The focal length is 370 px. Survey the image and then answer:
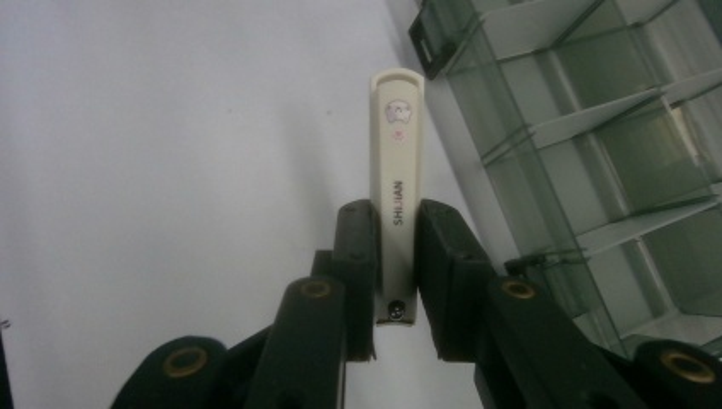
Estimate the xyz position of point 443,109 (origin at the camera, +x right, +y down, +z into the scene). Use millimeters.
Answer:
(40, -46, 179)

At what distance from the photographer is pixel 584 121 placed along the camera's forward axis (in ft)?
0.508

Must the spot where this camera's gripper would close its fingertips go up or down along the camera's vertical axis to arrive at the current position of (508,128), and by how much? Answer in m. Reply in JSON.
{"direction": "up", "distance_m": 0.036}

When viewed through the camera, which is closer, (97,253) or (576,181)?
(97,253)

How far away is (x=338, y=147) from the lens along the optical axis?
0.553 feet

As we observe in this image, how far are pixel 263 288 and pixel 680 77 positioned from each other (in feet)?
0.790

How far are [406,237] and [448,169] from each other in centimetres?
9.6

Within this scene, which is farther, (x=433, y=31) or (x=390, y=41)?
(x=390, y=41)

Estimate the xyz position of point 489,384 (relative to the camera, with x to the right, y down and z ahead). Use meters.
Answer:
(0.023, 0.032, 0.065)

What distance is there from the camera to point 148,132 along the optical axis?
0.520 feet

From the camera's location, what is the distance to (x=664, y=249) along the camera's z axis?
0.553 feet

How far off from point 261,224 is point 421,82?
100mm

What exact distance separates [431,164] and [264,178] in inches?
3.00

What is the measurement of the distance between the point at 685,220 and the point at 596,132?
0.054m

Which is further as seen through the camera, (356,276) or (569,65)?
(569,65)

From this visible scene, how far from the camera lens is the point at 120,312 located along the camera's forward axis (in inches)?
5.65

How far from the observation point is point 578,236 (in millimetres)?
172

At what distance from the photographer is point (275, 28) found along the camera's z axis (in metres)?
0.176

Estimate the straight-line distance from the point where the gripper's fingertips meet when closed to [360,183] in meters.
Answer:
0.057

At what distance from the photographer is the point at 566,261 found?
13.2 cm

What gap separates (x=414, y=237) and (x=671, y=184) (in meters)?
0.137

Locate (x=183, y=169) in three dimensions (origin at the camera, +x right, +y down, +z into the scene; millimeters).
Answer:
(-75, -15, 157)

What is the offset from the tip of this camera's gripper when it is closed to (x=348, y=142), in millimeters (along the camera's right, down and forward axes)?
(-14, -35, 57)

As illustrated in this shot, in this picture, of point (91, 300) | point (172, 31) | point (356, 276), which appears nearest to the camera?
point (356, 276)

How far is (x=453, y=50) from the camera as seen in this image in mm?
157

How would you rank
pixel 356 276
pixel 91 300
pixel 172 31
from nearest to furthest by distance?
1. pixel 356 276
2. pixel 91 300
3. pixel 172 31

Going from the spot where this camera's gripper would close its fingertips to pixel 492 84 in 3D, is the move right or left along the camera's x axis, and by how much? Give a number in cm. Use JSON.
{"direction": "right", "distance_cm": 4.3}
